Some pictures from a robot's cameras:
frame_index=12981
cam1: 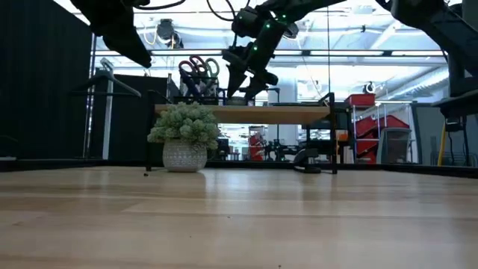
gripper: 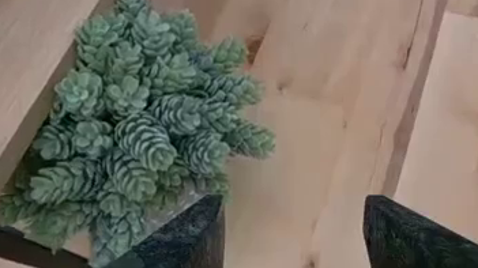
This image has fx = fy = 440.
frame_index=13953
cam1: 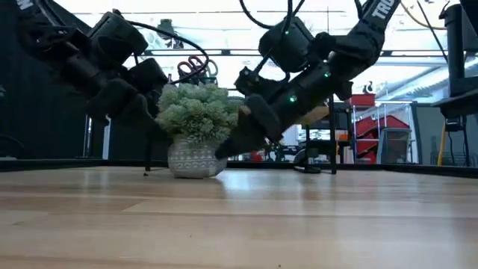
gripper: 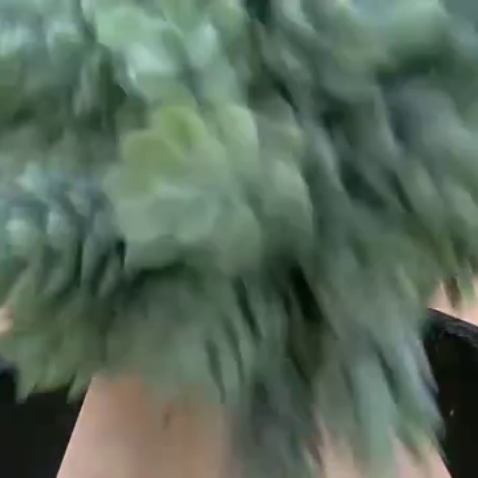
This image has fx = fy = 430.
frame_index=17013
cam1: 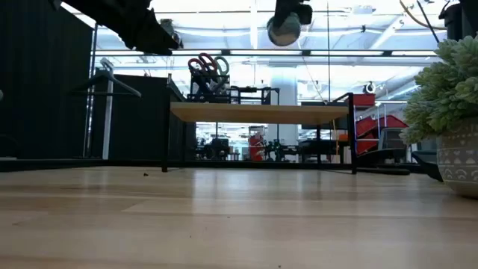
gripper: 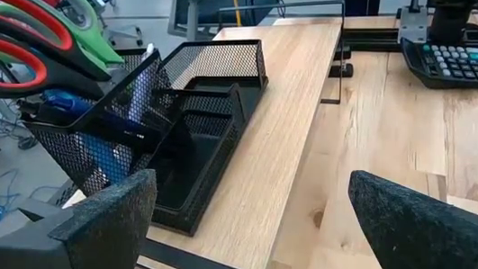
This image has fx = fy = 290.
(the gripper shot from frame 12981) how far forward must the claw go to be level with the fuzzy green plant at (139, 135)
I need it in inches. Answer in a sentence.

The fingertips would come level with the fuzzy green plant at (139, 135) after a forward move of 3.2 inches.

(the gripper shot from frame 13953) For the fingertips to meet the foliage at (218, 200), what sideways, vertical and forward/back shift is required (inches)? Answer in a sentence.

Measured from the fingertips in the gripper frame, the foliage at (218, 200) lies 0.3 inches to the left, 1.6 inches up and 1.4 inches back.

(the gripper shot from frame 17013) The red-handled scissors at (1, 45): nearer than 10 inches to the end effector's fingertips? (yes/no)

Yes

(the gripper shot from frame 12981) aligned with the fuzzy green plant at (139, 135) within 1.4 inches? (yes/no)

No

